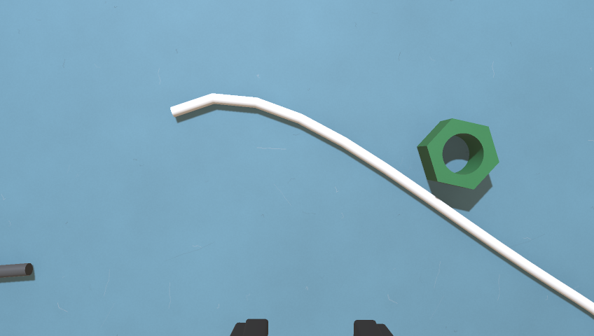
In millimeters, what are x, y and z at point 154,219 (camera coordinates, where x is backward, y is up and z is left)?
(-222, -27, 76)

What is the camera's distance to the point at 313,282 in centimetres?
22.3

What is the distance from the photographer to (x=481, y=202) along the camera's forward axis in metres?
0.223

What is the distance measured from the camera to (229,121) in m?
0.221

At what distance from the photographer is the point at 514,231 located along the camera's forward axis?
0.223 metres

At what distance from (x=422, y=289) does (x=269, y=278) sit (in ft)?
0.272

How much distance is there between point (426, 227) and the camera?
22.3 centimetres

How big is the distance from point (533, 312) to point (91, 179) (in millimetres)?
249

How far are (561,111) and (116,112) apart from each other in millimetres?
238

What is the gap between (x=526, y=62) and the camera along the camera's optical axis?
0.726 feet

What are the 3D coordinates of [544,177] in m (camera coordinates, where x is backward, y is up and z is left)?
(-0.223, -0.005, -0.133)

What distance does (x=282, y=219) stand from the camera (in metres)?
0.222

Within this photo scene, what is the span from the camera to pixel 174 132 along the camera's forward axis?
22.1 centimetres

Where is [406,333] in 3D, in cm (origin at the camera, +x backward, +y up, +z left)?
(-22.5, -9.0, -5.9)

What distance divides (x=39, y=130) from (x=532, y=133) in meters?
0.263

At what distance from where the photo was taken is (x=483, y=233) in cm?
21.8

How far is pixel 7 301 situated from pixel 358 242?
0.628 feet
